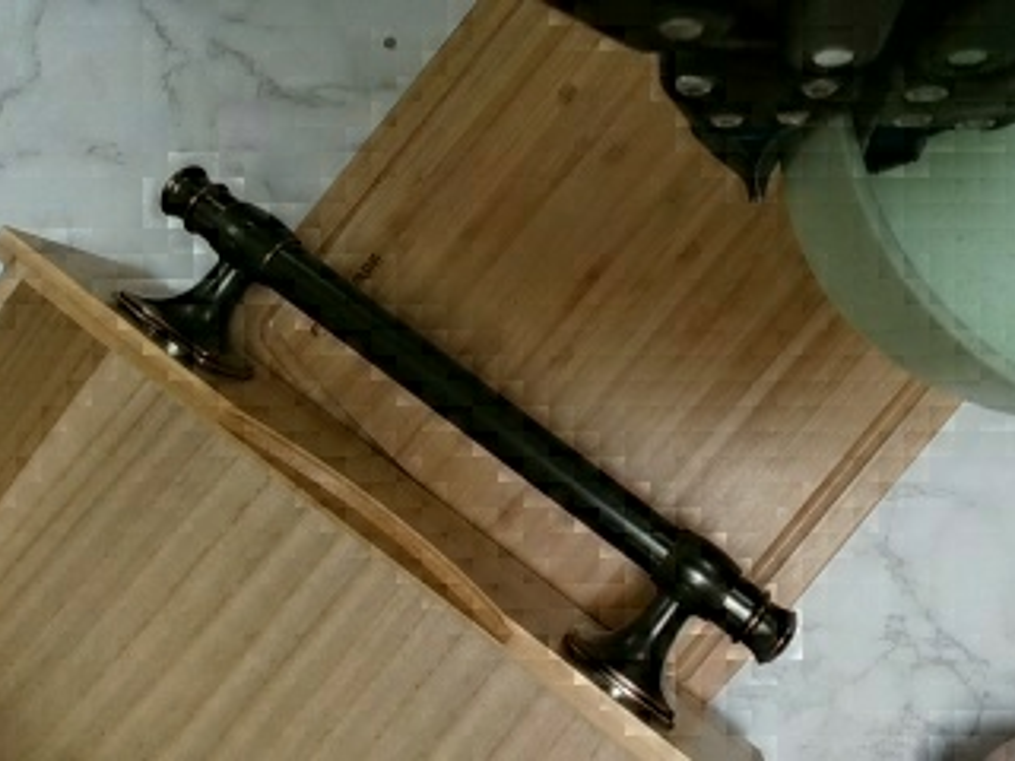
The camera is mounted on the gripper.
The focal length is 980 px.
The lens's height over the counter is 0.487m.
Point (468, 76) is 0.023m above the counter.
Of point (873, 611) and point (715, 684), point (873, 611) is lower.
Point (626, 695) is 0.117m above the counter.
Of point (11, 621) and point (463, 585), point (11, 621) is lower.
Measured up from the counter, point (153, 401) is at 0.038m.
